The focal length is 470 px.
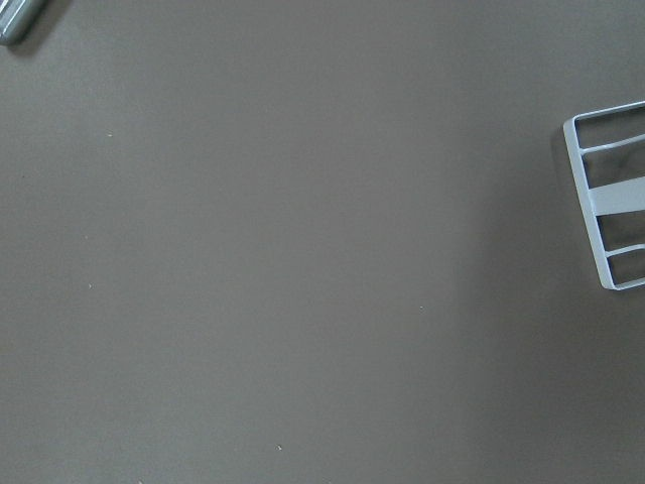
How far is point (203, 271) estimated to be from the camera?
36.5 centimetres

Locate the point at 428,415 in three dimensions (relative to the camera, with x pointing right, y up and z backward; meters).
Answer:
(0.081, -0.131, -0.359)

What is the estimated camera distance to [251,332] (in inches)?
14.28

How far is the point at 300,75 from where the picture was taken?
0.369m

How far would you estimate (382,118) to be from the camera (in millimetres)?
367

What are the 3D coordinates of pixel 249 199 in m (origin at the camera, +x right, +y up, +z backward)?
(-0.058, 0.036, -0.367)

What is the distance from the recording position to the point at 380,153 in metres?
0.366

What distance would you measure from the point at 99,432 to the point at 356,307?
0.727 feet

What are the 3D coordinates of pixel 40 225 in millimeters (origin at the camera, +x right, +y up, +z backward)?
(-224, 15, -371)

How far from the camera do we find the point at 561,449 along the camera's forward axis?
1.171 feet

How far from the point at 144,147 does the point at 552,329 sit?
1.141 feet

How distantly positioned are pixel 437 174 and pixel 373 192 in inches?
2.04

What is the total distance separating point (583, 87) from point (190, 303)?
1.144 feet

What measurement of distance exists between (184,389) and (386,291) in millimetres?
173

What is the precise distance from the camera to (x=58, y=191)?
1.218ft

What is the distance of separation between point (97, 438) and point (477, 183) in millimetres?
355

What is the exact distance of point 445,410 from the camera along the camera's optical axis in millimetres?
359

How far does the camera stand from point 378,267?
0.363 metres
